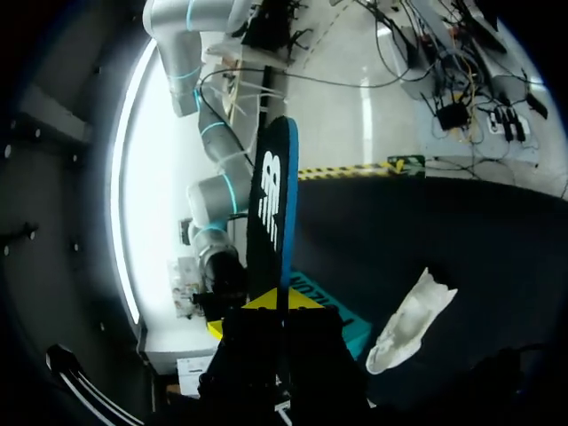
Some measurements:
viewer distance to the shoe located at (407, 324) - 25.1 cm
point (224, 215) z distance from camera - 38.4 cm
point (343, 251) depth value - 54.0 cm
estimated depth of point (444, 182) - 26.9 cm
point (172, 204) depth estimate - 255.7 cm
